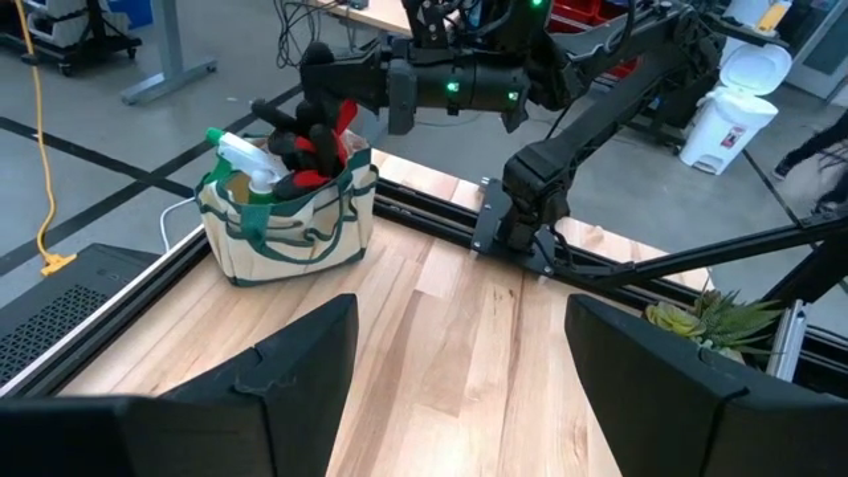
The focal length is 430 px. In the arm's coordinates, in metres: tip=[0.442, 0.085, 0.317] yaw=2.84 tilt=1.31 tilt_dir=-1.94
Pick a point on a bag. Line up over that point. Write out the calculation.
Bag: at (296, 237)
Going straight down, the gripper lands: below the picture
Error right in the picture ≈ -0.101 m
Error up in the picture ≈ 0.286 m
Picture right, in the arm's axes = (cos(yaw), sin(yaw)) = (cos(2.84), sin(2.84)) = (-0.955, 0.297)
Picture up, in the arm's axes = (-sin(yaw), cos(yaw)) = (-0.297, -0.955)
Move = error right × picture right + error up × picture up = -0.101 × (-0.955, 0.297) + 0.286 × (-0.297, -0.955) = (0.012, -0.303) m
Target = tip + move = (0.442, 0.085) + (0.012, -0.303) = (0.454, -0.218) m
Length of the move = √(0.012² + (-0.303)²) = 0.303 m
Lined up to begin with (within 0.02 m)? 0.303 ≥ 0.02, so no
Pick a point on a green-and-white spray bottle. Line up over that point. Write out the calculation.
Green-and-white spray bottle: at (248, 159)
Going straight down, the gripper lands: below the picture
Error right in the picture ≈ -0.159 m
Error up in the picture ≈ 0.312 m
Picture right, in the arm's axes = (cos(yaw), sin(yaw)) = (cos(2.84), sin(2.84)) = (-0.955, 0.297)
Picture up, in the arm's axes = (-sin(yaw), cos(yaw)) = (-0.297, -0.955)
Move = error right × picture right + error up × picture up = -0.159 × (-0.955, 0.297) + 0.312 × (-0.297, -0.955) = (0.059, -0.345) m
Target = tip + move = (0.442, 0.085) + (0.059, -0.345) = (0.501, -0.260) m
Length of the move = √(0.059² + (-0.345)²) = 0.350 m
Lined up to begin with (within 0.02 m)? 0.350 ≥ 0.02, so no
